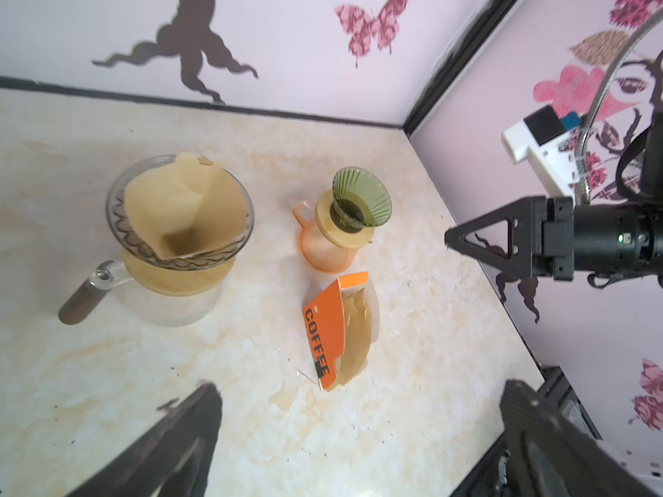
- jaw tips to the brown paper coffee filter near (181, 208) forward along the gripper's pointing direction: 8.0in
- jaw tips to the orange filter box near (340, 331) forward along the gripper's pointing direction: 8.5in
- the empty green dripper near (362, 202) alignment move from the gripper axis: 0.3in to the right and 3.0in down
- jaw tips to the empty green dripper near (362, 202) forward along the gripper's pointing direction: 14.8in
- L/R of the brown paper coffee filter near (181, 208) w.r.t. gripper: left
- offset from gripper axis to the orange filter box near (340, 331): 0.8in to the left and 7.0in down
